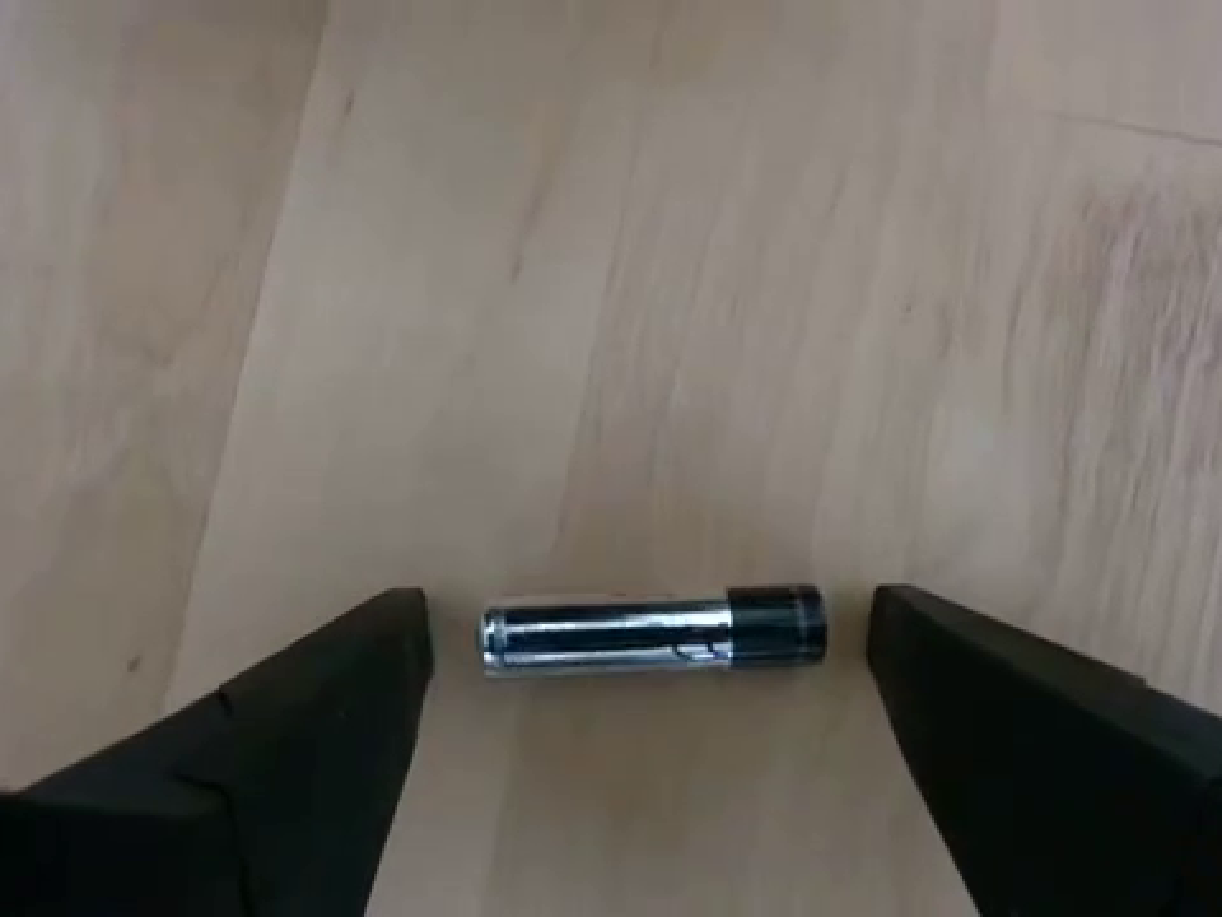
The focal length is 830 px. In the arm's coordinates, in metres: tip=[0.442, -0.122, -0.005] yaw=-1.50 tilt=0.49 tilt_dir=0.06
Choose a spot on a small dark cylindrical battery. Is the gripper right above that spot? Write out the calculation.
Small dark cylindrical battery: pixel (749, 627)
Spot straight below the gripper: (647, 602)
Offset right in the image: about 0.012 m
Offset up in the image: about -0.003 m
Image right, in the arm's axes = (cos(yaw), sin(yaw)) = (cos(-1.50), sin(-1.50)) = (0.071, -0.997)
Image up, in the arm's axes = (-sin(yaw), cos(yaw)) = (0.997, 0.071)
Move = offset right * image right + offset up * image up = 0.012 * (0.071, -0.997) + (-0.003) * (0.997, 0.071) = (-0.002, -0.012) m
Goal = tip + move = (0.442, -0.122) + (-0.002, -0.012) = (0.440, -0.134) m
Length of the move = sqrt((-0.002)^2 + (-0.012)^2) = 0.012 m
Lined up (within 0.02 m)? 0.012 < 0.02, so yes
